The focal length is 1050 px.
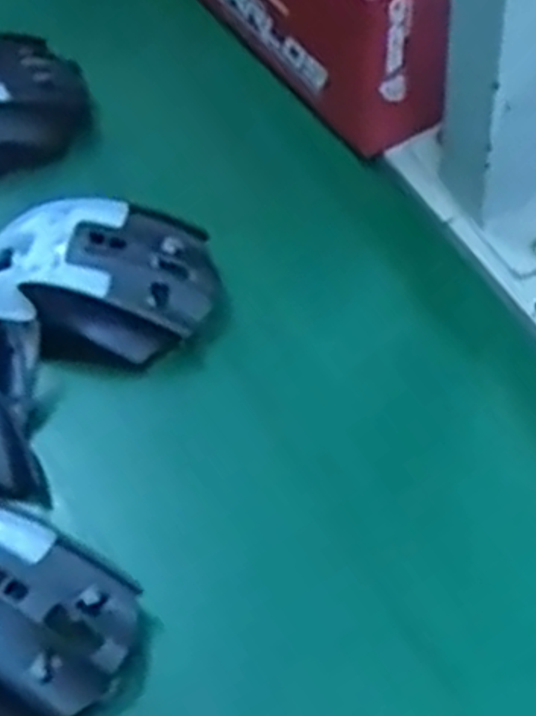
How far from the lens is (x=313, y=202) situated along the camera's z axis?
585 mm

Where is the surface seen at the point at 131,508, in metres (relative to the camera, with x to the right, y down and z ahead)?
(-0.070, 0.077, 0.538)

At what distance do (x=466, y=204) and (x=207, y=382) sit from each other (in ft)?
0.585

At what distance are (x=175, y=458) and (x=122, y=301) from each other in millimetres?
129

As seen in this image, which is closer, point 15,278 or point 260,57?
point 15,278

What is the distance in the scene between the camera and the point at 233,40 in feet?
2.010

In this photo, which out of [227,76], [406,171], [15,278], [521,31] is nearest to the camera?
[521,31]

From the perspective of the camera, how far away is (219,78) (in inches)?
24.40

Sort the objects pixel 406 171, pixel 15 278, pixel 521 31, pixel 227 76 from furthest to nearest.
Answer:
pixel 227 76 → pixel 406 171 → pixel 15 278 → pixel 521 31

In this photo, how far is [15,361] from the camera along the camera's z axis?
456 millimetres

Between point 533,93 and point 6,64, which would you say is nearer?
point 533,93

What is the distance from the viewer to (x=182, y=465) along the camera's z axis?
1.858 feet

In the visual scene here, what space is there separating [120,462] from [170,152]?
0.202 metres

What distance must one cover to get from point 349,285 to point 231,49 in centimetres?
14.9

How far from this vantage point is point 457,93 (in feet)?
1.523

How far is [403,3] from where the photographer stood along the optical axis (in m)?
0.479

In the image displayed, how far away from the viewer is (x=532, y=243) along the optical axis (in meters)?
0.491

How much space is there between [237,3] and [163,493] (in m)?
0.260

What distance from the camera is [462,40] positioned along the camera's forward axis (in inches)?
17.53

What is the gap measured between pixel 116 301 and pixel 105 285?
0.010 m

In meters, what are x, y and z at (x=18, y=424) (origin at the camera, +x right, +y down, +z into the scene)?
(-0.108, 0.030, 0.461)

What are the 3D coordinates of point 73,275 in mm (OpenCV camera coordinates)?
(-84, -35, 469)

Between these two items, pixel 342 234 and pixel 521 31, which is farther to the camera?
pixel 342 234
